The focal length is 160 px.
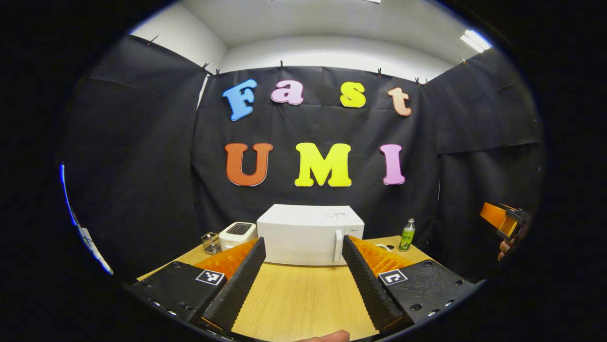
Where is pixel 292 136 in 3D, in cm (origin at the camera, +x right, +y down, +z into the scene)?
(-6.9, -24.9, 101.7)

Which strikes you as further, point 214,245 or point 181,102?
point 181,102

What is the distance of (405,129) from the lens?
0.966m

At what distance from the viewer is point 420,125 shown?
3.192 feet

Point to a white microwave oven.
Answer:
[309,235]

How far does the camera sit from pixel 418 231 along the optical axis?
3.066 feet

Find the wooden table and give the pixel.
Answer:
(298, 298)

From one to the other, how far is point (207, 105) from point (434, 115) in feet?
6.032

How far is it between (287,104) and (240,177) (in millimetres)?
644

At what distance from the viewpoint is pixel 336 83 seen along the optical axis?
1.015 m

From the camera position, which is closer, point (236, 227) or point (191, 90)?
point (236, 227)

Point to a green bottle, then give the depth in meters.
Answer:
[406, 235], 0.615 meters

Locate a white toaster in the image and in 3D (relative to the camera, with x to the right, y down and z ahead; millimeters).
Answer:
(237, 234), at (-282, 305, 597)

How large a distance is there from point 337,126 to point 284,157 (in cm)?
42.0

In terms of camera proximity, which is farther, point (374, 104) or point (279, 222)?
point (374, 104)

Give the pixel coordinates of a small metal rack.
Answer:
(208,242)

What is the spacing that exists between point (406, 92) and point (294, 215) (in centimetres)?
135.3

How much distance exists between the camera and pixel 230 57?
3.668 ft

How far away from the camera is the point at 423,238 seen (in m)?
0.930

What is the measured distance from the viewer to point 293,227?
0.562m

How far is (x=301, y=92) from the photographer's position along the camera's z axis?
1023 mm

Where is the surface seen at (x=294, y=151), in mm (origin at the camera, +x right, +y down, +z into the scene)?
(-58, -140, 1013)
